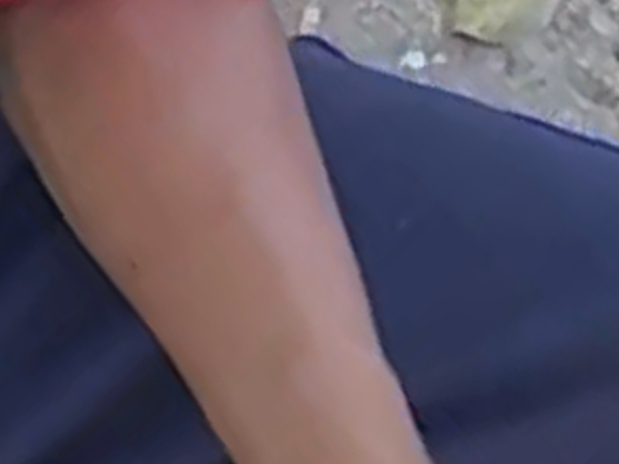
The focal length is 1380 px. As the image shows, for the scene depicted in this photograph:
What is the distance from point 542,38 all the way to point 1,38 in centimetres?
76.7

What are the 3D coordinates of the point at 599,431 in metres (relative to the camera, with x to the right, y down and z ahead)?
(0.097, 0.066, 0.464)

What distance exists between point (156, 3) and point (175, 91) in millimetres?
30

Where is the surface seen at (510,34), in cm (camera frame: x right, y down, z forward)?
(16.3, -16.0, 111.0)

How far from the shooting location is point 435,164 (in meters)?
0.505

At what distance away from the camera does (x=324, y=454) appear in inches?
12.81

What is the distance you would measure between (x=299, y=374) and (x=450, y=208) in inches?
6.70

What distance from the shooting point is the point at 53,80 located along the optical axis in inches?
15.33

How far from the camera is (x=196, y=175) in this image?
36.7 centimetres

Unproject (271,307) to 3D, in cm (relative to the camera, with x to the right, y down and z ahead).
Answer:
(-0.9, 1.9, 34.8)

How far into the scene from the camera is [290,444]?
334 millimetres

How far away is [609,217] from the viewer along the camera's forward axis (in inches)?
19.09

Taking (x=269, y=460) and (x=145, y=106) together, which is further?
(x=145, y=106)

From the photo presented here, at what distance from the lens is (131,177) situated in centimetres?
37.5

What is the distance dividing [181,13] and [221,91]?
2.8cm

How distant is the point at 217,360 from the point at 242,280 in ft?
0.070

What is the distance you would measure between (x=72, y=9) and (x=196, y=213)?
76 millimetres

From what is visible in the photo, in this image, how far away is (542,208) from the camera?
488 millimetres

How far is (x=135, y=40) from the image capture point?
38.6 cm
